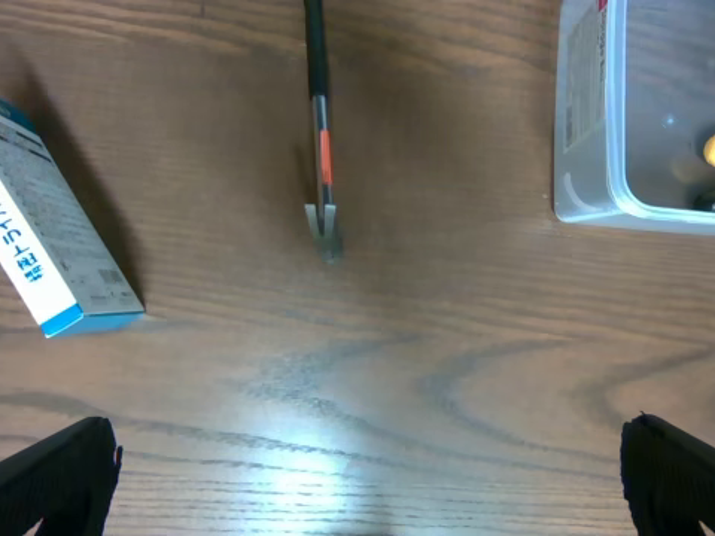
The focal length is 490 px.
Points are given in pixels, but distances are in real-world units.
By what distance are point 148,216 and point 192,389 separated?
0.11 metres

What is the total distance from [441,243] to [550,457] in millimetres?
161

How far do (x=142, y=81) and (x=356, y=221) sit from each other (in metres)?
0.17

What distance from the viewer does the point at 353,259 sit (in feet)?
1.05

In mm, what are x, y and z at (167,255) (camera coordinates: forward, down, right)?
(317, -8, -121)

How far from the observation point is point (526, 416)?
12.46 inches

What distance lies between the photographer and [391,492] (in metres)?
0.31

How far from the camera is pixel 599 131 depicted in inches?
9.63

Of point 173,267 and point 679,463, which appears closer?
point 679,463

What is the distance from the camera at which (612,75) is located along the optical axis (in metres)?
0.23

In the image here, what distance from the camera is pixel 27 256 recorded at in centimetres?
23.8

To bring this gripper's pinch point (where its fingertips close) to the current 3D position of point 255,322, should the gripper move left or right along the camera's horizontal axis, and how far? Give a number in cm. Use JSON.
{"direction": "left", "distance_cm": 7.0}

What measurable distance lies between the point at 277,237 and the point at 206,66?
4.90 inches

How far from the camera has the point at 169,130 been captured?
32.3cm

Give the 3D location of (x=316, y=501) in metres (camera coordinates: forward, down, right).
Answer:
(0.309, 0.149, -0.026)

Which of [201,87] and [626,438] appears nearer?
[626,438]

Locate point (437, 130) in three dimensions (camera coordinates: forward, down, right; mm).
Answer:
(329, -94, 55)

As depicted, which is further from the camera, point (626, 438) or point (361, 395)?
point (361, 395)

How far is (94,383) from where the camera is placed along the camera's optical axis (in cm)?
31.0

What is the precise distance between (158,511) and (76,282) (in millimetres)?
155

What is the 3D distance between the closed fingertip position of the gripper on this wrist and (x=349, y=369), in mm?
223

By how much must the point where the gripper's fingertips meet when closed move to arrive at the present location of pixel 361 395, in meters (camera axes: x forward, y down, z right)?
(0.219, 0.049, -0.002)

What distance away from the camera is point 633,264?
326 mm

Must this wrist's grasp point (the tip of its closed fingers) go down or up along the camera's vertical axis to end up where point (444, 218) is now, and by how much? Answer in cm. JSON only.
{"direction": "up", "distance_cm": 6.8}

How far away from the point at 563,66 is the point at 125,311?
318 mm
